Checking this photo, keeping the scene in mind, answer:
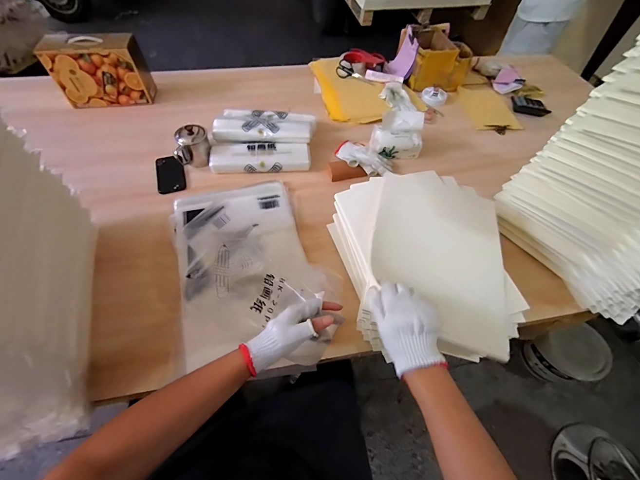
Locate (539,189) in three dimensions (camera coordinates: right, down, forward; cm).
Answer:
(51.3, -11.8, 68.1)

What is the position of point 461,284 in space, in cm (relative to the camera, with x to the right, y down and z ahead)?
(27.1, 8.4, 55.8)

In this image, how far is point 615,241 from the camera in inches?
23.38

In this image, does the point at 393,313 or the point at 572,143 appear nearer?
the point at 393,313

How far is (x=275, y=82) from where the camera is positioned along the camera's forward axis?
1134 millimetres

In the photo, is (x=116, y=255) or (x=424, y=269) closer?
(x=424, y=269)

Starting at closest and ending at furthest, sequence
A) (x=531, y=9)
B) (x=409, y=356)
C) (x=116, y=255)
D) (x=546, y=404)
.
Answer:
(x=409, y=356) < (x=116, y=255) < (x=546, y=404) < (x=531, y=9)

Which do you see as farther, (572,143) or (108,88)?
(108,88)

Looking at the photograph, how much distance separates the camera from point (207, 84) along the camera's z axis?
3.594ft

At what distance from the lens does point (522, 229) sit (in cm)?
76.6

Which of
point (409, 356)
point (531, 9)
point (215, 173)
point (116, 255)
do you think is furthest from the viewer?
point (531, 9)

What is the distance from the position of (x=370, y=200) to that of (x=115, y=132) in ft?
2.890

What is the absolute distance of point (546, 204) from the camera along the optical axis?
2.243 ft

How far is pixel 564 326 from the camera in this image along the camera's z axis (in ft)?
3.654

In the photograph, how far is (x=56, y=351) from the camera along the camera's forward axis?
1.418ft

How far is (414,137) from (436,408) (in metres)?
0.746

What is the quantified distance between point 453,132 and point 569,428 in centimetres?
135.9

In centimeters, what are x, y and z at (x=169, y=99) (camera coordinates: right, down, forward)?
(-53.8, -50.3, 104.6)

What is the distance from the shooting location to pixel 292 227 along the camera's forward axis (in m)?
0.761

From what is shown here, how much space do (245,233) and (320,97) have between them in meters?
0.660

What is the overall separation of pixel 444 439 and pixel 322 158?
2.553 feet

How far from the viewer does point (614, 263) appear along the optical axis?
23.81 inches

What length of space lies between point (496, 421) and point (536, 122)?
121.1 centimetres
